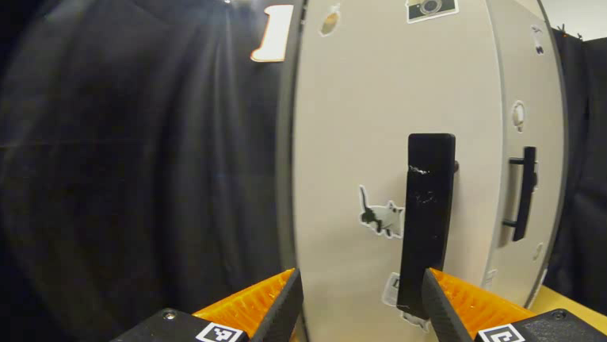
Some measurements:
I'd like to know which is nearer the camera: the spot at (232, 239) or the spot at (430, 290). the spot at (430, 290)
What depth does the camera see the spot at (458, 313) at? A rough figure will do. 79 millimetres
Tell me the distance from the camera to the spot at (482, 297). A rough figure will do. 85 millimetres
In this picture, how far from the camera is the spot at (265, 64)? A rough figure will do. 862 millimetres
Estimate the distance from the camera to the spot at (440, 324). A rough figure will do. 85 millimetres
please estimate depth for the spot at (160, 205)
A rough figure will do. 718 millimetres
